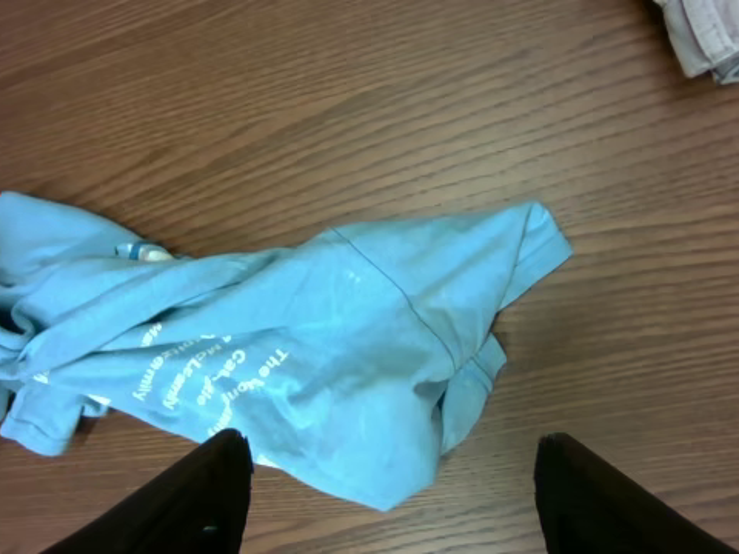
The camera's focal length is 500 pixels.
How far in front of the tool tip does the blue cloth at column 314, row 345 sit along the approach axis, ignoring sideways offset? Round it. 20 centimetres
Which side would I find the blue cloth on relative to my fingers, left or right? left
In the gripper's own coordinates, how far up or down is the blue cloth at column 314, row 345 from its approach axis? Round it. down 10 centimetres
